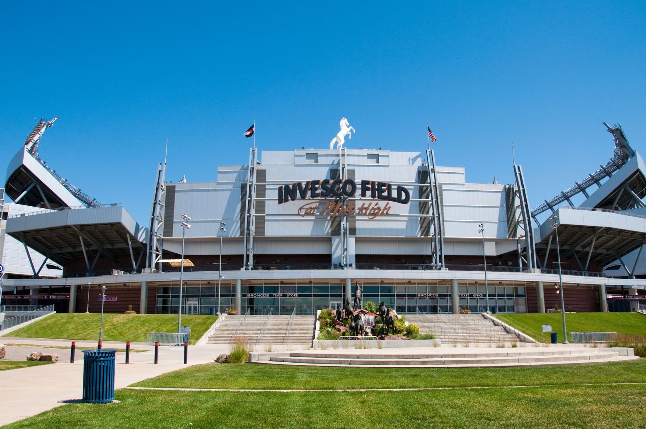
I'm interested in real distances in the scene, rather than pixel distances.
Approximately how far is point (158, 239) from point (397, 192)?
119 ft

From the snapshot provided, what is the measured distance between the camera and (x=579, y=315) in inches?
2430

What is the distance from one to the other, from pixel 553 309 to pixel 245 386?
214ft

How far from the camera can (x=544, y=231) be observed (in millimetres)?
76096

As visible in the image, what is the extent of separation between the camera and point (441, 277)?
214 ft

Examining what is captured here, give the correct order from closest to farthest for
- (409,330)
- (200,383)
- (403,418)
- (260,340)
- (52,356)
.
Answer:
(403,418) < (200,383) < (52,356) < (409,330) < (260,340)

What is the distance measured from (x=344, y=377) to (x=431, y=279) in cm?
4967

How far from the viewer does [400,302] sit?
67.8 m

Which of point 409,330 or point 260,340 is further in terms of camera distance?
point 260,340

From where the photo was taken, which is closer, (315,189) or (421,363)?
(421,363)

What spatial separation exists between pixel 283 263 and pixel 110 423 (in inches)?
2581

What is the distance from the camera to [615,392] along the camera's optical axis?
13783 mm

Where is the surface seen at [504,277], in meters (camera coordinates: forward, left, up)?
(66.76, -24.10, -8.36)

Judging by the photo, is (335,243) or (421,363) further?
(335,243)

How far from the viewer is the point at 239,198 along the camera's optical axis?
249ft

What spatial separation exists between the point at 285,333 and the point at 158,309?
26361 millimetres

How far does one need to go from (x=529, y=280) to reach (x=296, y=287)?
31.7 meters

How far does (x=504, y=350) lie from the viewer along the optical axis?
2841 cm

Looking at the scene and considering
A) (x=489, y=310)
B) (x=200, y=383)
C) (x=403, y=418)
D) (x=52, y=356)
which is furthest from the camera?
(x=489, y=310)

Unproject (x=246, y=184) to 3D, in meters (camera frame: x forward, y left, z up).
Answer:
(76.22, 11.60, 4.60)

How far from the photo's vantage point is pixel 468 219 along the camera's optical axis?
76.7m

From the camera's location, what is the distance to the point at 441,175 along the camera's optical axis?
78.5 m

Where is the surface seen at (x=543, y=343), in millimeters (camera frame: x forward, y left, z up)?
(41877, -18456, -10754)
